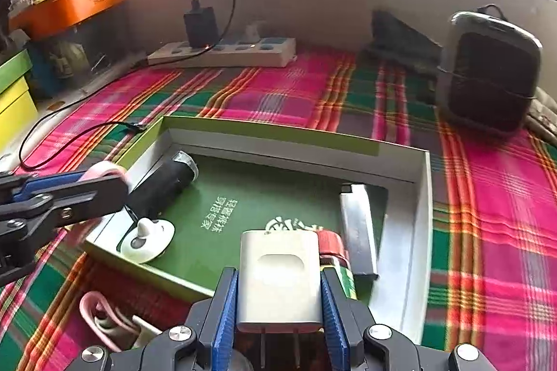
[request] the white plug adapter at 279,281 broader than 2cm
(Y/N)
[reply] Y
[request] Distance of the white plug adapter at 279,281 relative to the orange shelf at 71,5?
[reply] About 59.3cm
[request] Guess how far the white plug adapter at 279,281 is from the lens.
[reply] About 11.0cm
